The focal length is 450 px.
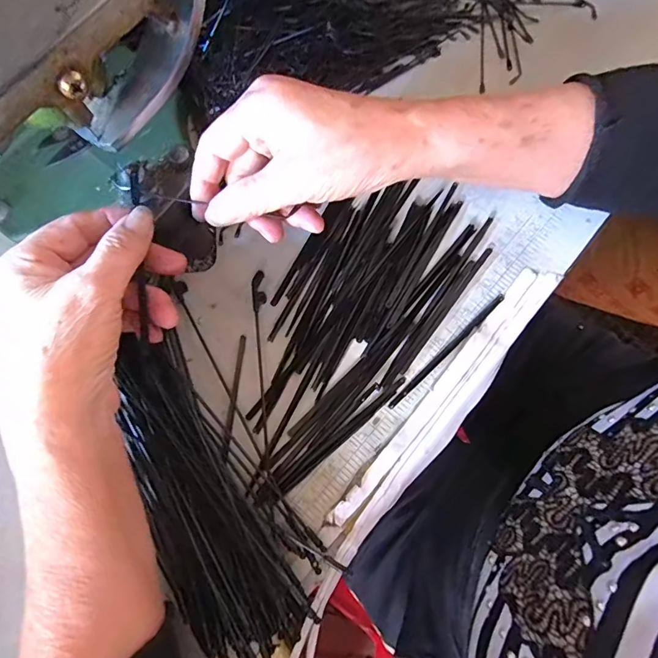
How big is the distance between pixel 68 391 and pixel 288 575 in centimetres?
15.0

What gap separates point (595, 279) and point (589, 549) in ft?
1.825

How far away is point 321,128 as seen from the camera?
0.706 ft

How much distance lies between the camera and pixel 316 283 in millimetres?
292

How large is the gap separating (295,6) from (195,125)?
4.12 inches

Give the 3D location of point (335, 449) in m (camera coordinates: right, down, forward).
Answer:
(0.004, 0.072, 0.269)

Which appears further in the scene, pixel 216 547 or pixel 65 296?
pixel 216 547

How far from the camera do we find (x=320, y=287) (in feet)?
0.957

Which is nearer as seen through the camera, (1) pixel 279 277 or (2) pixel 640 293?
(1) pixel 279 277

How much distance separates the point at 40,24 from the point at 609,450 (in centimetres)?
30.9

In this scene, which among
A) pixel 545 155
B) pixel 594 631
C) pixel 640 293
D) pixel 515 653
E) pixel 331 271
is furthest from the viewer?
pixel 640 293

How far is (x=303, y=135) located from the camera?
0.217 meters

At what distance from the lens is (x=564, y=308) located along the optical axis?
812 mm

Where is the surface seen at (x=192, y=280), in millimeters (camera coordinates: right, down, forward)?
(-91, -32, 300)

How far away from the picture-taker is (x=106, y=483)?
0.646 ft

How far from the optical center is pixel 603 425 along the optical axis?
261 millimetres

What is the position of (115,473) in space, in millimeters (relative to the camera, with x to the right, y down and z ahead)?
(-97, 66, 206)

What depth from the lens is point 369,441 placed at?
269 mm

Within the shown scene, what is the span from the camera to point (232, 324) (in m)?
0.289

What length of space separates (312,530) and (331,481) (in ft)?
0.093

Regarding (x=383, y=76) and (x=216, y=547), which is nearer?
(x=216, y=547)

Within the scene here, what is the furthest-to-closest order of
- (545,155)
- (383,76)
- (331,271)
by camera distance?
(383,76)
(331,271)
(545,155)

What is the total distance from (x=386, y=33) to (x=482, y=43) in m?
0.071
